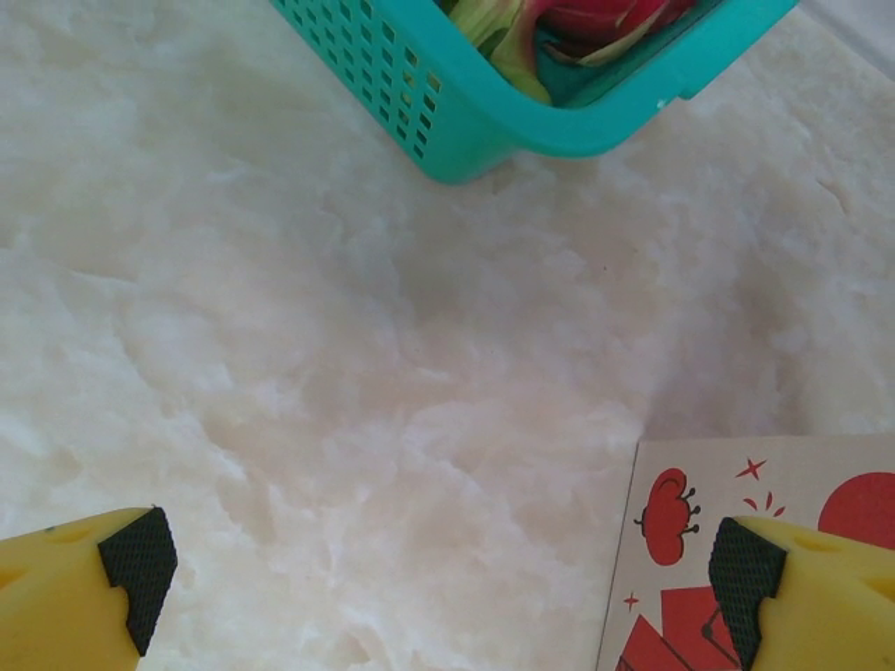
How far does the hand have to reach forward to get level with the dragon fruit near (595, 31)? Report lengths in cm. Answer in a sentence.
The axial distance from the jaws to the dragon fruit near (595, 31) is 20.9 centimetres.
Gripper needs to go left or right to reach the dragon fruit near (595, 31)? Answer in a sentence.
Compared with the jaws, the dragon fruit near (595, 31) is off to the right.
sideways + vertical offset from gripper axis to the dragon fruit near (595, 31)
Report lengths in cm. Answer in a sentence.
To line the gripper up with the dragon fruit near (595, 31) in its own frame, it should move 6.7 centimetres to the right and 8.9 centimetres up.
